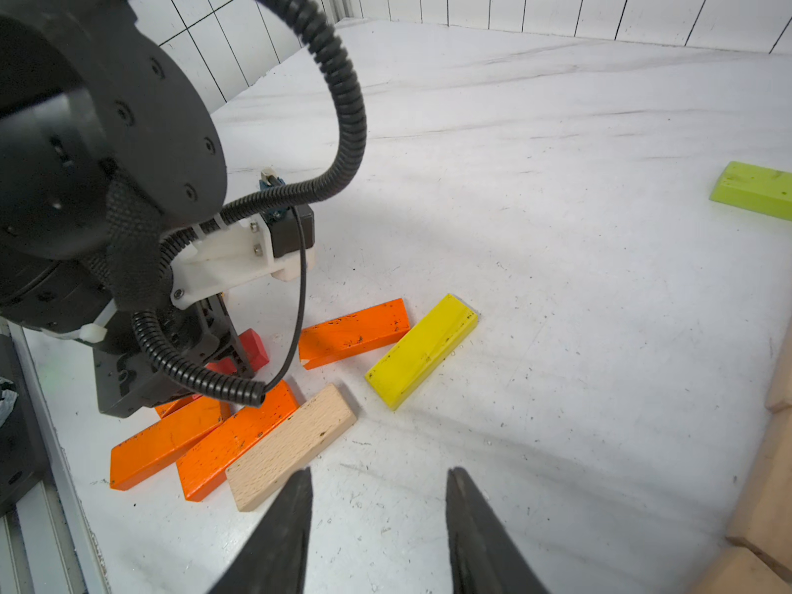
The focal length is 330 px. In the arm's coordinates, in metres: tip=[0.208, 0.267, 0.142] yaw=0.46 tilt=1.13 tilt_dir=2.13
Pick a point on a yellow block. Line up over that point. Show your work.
Yellow block: pixel (449, 322)
Where the gripper would land: (426, 529)
Error right in the picture ≈ 0.028 m
Error up in the picture ≈ 0.118 m
Picture right, in the arm's axes = (cos(yaw), sin(yaw)) = (cos(0.46), sin(0.46)) = (0.896, 0.444)
Picture up, in the arm's axes = (-sin(yaw), cos(yaw)) = (-0.444, 0.896)
Move = error right * picture right + error up * picture up = 0.028 * (0.896, 0.444) + 0.118 * (-0.444, 0.896) = (-0.027, 0.118) m
Goal = tip + move = (0.208, 0.267) + (-0.027, 0.118) = (0.181, 0.385) m
Distance to move = sqrt((-0.027)^2 + 0.118^2) = 0.121 m
Lined up already (within 0.02 m)? 0.121 >= 0.02, so no
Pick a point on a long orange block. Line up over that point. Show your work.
Long orange block: pixel (370, 328)
Where the gripper would land: (426, 529)
Error right in the picture ≈ -0.033 m
Error up in the picture ≈ 0.121 m
Picture right, in the arm's axes = (cos(yaw), sin(yaw)) = (cos(0.46), sin(0.46)) = (0.896, 0.444)
Picture up, in the arm's axes = (-sin(yaw), cos(yaw)) = (-0.444, 0.896)
Move = error right * picture right + error up * picture up = -0.033 * (0.896, 0.444) + 0.121 * (-0.444, 0.896) = (-0.083, 0.094) m
Goal = tip + move = (0.208, 0.267) + (-0.083, 0.094) = (0.125, 0.361) m
Distance to move = sqrt((-0.083)^2 + 0.094^2) = 0.125 m
Lined up already (within 0.02 m)? 0.125 >= 0.02, so no
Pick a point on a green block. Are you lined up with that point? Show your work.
Green block: pixel (772, 192)
Where the gripper would land: (426, 529)
Error right in the picture ≈ 0.269 m
Error up in the picture ≈ 0.186 m
Picture right, in the arm's axes = (cos(yaw), sin(yaw)) = (cos(0.46), sin(0.46)) = (0.896, 0.444)
Picture up, in the arm's axes = (-sin(yaw), cos(yaw)) = (-0.444, 0.896)
Move = error right * picture right + error up * picture up = 0.269 * (0.896, 0.444) + 0.186 * (-0.444, 0.896) = (0.158, 0.286) m
Goal = tip + move = (0.208, 0.267) + (0.158, 0.286) = (0.366, 0.553) m
Distance to move = sqrt(0.158^2 + 0.286^2) = 0.327 m
Lined up (within 0.02 m)? 0.327 >= 0.02, so no
